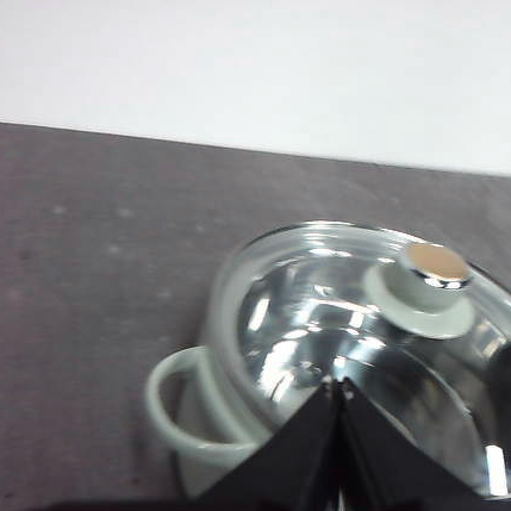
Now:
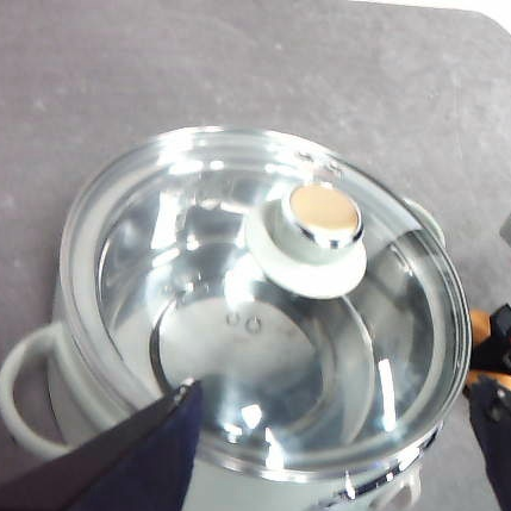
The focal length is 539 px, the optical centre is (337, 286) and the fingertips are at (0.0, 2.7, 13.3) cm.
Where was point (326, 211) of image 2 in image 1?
[438, 262]
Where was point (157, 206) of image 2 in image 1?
[291, 283]
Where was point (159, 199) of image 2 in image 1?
[293, 277]
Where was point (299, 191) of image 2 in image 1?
[414, 245]
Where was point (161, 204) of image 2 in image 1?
[294, 282]
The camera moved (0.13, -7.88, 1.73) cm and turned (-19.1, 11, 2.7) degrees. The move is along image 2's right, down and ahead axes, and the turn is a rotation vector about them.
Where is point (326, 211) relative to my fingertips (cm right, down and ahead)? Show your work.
Match in image 1: (438, 262)
Lens distortion: small
With the camera's turn undone = (438, 262) rotated by (19.1, -11, -2.7) degrees = (330, 71)
Shift in y = 71 - 211 = -140 px
Pixels from centre = 71 - 286 = -215 px
Depth = (focal length * move down - pixels from centre * move ahead) / shift = (539 * (-7.88) - (-215) * 1.73) / (-140) = (-4247.32 - (-371.95)) / (-140) = -3875.37 / (-140) = 27.7 cm
Right of the camera = (x - centre x) * depth / focal length = (326 - 337) * 27.7 / 539 = -0.6 cm
Down from the camera = (y - centre y) * depth / focal length = (211 - 286) * 27.7 / 539 = -3.9 cm
From the fingertips = (right, down, depth) - fingertips = (-0.6, -3.9, 27.7) - (0.0, 2.7, 13.3) = (-0.6, -6.6, 14.4) cm
Between the fingers? no
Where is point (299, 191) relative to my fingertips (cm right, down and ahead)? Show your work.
Match in image 1: (414, 245)
Lens distortion: small
With the camera's turn undone = (414, 245) rotated by (19.1, -11, -2.7) degrees = (304, 52)
Shift in y = 52 - 191 = -139 px
Pixels from centre = 52 - 286 = -234 px
Depth = (focal length * move down - pixels from centre * move ahead) / shift = (539 * (-7.88) - (-234) * 1.73) / (-139) = (-4247.32 - (-404.82)) / (-139) = -3842.5 / (-139) = 27.6 cm
Right of the camera = (x - centre x) * depth / focal length = (299 - 337) * 27.6 / 539 = -1.9 cm
Down from the camera = (y - centre y) * depth / focal length = (191 - 286) * 27.6 / 539 = -4.9 cm
From the fingertips = (right, down, depth) - fingertips = (-1.9, -4.9, 27.6) - (0.0, 2.7, 13.3) = (-1.9, -7.6, 14.3) cm
Between the fingers? no
